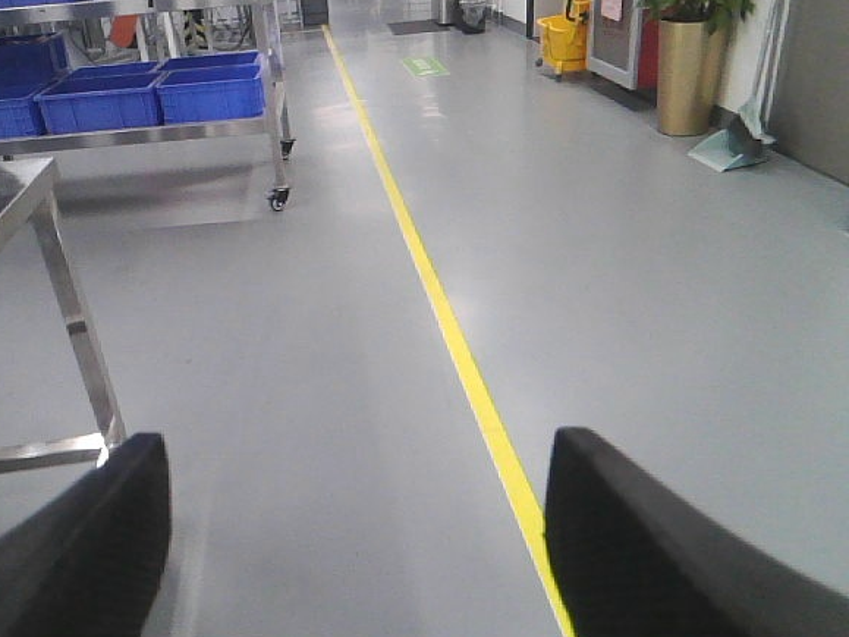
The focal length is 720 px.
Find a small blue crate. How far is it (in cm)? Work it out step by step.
Position in the image: (94, 102)
Edges: (42, 107), (156, 100)
Size in the image = √((156 - 42)² + (107 - 100)²) = 114 px
True size ≈ 44.4 cm
Distance = focal length × true size / size in the image = 720 × 44.4 / 114 = 280.4 cm
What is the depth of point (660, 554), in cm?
8.8
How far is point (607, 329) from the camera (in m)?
1.99
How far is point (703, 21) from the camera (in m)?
3.23
